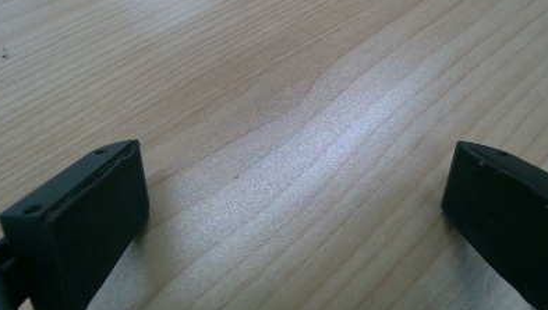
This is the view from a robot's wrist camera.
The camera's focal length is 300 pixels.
**Question:** Can you see whether the point at (124, 78) or the point at (131, 182) is farther from the camera?
**Answer:** the point at (124, 78)

**Question:** distance camera the point at (530, 11)
**Answer:** 13.1 cm

**Question:** Is the gap between the camera and the point at (335, 172) smaller than 5 cm? True or false?
**Answer:** false

